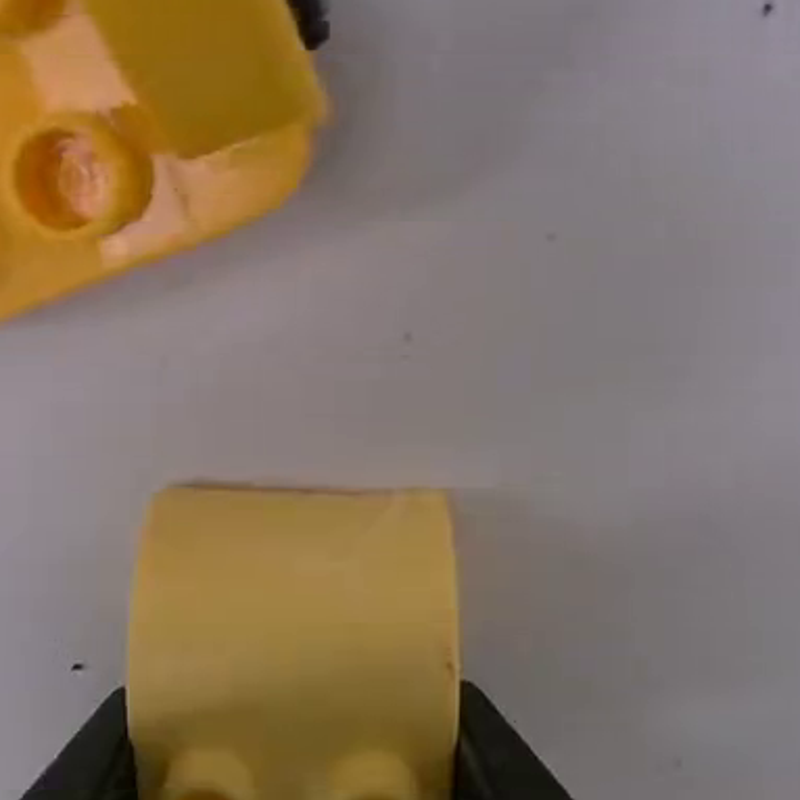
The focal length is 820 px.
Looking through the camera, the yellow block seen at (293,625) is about 3 in away.
